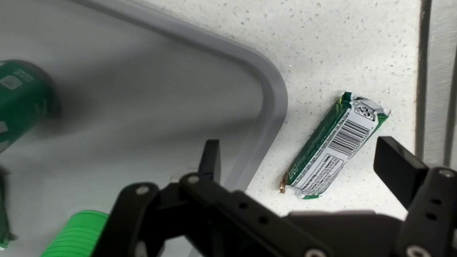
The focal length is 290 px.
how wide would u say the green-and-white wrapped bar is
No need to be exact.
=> Roughly 4 cm.
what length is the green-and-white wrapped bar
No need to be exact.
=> Approximately 11 cm.
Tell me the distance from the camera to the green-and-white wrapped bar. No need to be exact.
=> Roughly 26 cm from the viewpoint.
